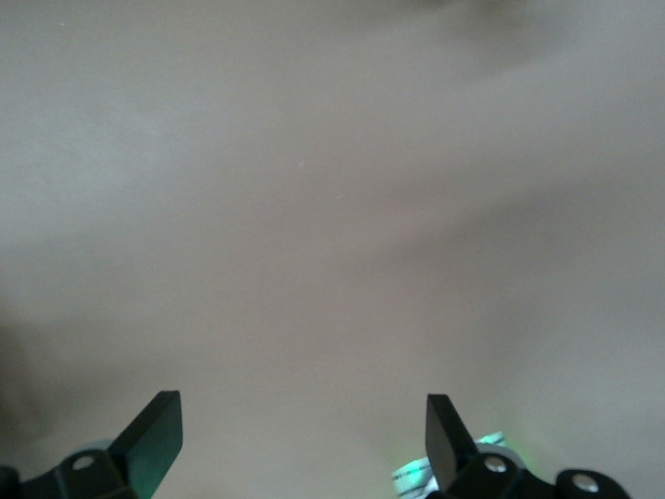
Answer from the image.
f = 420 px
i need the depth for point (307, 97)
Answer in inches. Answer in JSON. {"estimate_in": 20.8}
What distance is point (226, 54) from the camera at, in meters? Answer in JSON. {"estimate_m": 0.507}
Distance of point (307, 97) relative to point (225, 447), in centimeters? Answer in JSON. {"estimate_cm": 53.8}
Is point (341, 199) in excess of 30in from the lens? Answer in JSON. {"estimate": false}
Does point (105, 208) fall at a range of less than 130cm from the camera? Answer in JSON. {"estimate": true}
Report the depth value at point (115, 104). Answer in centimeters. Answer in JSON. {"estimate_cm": 51.0}
